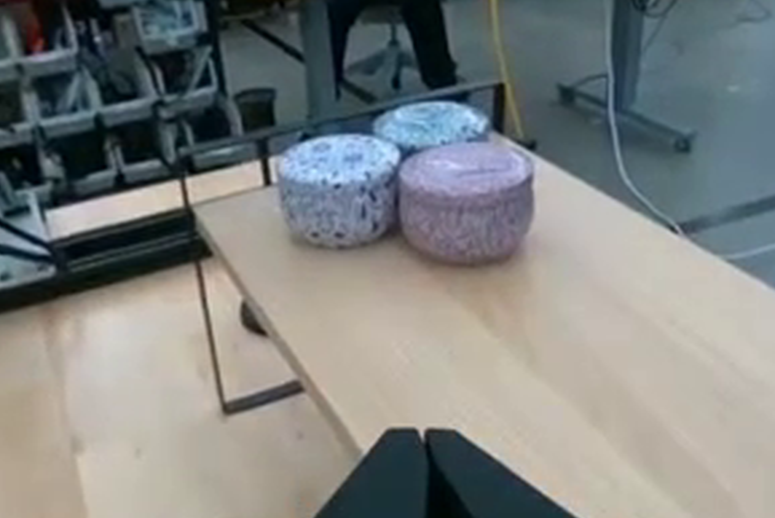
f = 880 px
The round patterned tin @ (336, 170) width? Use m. 0.055 metres
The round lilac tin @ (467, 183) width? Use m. 0.059 metres
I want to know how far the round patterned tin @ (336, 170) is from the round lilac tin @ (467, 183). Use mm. 65 millimetres
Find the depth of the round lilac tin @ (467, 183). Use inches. 15.2 inches
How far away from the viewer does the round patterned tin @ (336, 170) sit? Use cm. 41.5 centimetres
